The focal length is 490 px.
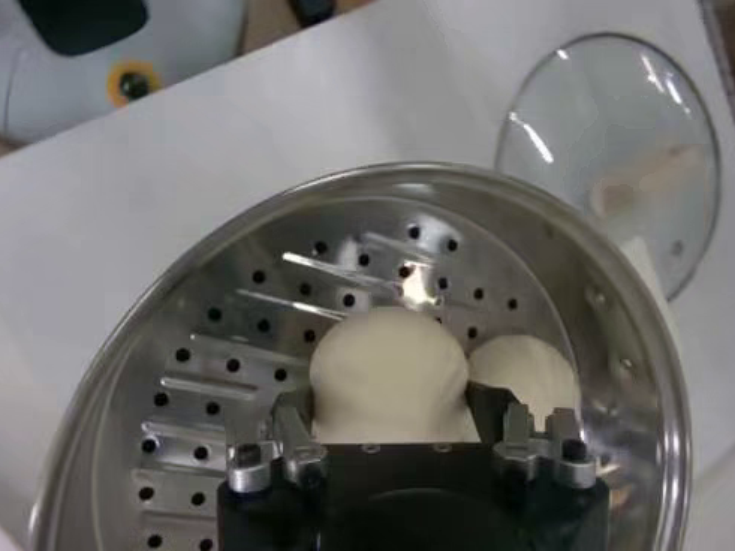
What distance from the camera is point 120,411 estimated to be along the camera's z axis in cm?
22.5

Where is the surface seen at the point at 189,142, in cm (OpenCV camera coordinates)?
(-13.6, -10.1, 37.8)

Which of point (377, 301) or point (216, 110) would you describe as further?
point (216, 110)

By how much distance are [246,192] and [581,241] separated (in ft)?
0.85

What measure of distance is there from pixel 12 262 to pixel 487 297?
323 mm

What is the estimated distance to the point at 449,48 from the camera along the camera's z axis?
446mm

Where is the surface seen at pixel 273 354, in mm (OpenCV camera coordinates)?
(-49, 41, 254)

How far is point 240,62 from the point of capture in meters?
0.39

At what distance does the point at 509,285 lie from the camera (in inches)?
11.64

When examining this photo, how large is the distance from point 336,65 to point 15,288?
0.968ft

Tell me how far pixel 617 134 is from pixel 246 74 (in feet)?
1.22

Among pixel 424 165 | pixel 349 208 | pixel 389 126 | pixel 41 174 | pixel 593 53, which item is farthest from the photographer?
pixel 593 53

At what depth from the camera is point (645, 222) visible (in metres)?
0.51

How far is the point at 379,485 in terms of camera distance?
5.63 inches

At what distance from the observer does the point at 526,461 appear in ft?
0.48

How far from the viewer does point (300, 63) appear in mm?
405

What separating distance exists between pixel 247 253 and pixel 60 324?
19.7 centimetres

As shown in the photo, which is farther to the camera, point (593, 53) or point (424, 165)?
point (593, 53)

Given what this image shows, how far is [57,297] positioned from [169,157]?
0.422 ft

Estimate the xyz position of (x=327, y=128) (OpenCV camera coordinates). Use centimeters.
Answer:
(-3.4, -12.2, 41.3)

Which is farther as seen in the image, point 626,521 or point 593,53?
point 593,53

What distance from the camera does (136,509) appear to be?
233mm

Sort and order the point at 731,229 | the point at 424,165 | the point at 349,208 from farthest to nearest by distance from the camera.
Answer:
the point at 731,229, the point at 349,208, the point at 424,165
